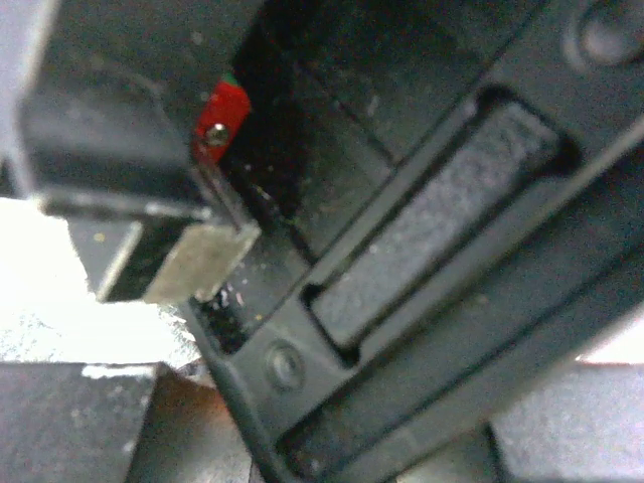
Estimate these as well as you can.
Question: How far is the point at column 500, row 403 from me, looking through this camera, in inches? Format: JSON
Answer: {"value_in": 1.0}

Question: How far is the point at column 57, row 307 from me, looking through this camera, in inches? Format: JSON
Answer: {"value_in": 5.3}

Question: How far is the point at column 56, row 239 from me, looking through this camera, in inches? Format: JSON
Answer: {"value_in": 5.1}

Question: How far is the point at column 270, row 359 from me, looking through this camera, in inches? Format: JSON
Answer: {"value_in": 1.3}

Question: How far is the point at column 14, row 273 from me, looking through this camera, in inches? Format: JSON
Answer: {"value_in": 5.0}

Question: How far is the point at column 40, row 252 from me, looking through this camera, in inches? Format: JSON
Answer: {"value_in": 5.1}

